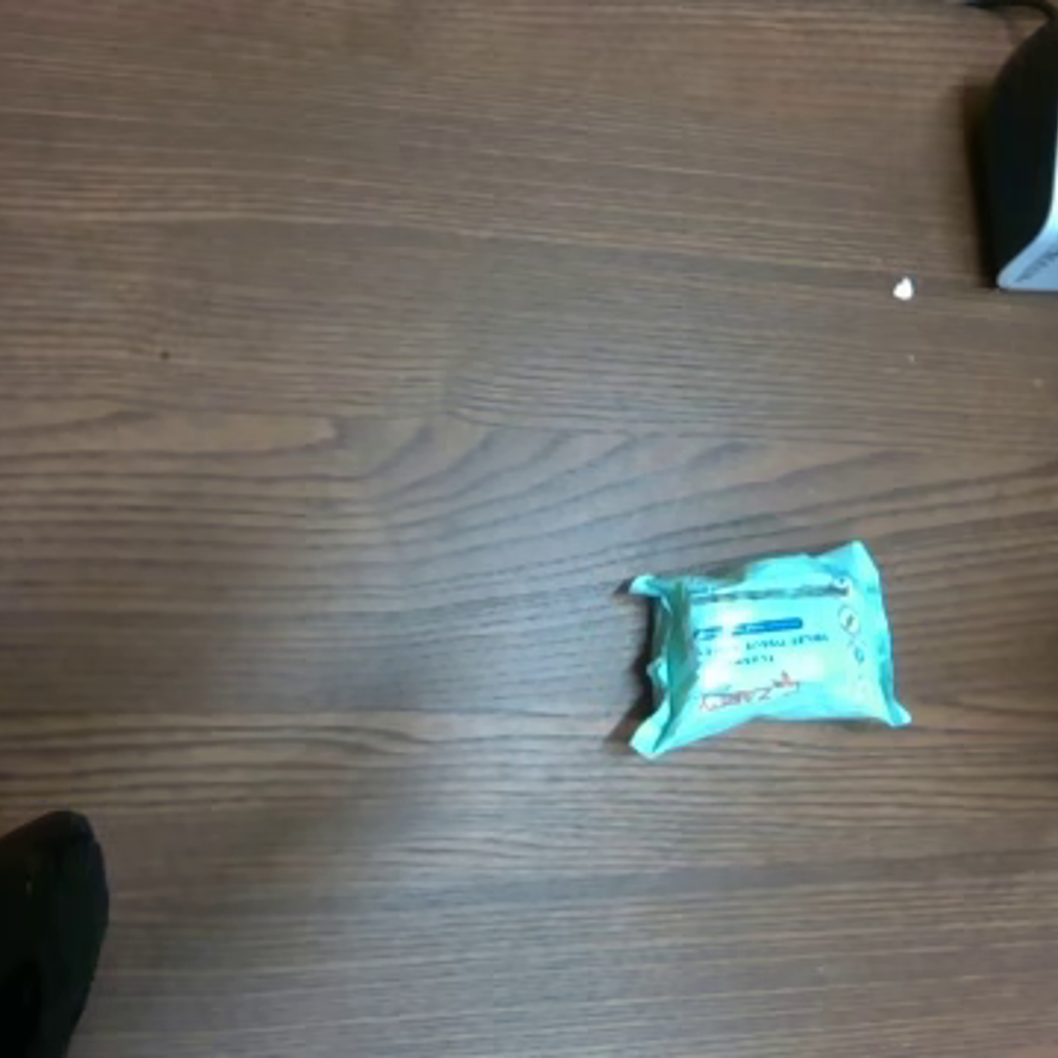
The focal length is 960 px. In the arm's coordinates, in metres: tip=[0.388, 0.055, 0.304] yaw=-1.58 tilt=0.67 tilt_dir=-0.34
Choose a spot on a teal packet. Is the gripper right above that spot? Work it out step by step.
Teal packet: pixel (774, 650)
Where the gripper would land: (399, 737)
Error right in the picture ≈ 0.146 m
Error up in the picture ≈ 0.037 m
Picture right, in the arm's axes = (cos(yaw), sin(yaw)) = (cos(-1.58), sin(-1.58)) = (-0.009, -1.000)
Picture up, in the arm's axes = (-sin(yaw), cos(yaw)) = (1.000, -0.009)
Move = error right · picture right + error up · picture up = 0.146 · (-0.009, -1.000) + 0.037 · (1.000, -0.009) = (0.036, -0.146) m
Goal = tip + move = (0.388, 0.055) + (0.036, -0.146) = (0.424, -0.091) m
Length of the move = √(0.036² + (-0.146)²) = 0.150 m
Lined up (within 0.02 m)? 0.150 ≥ 0.02, so no
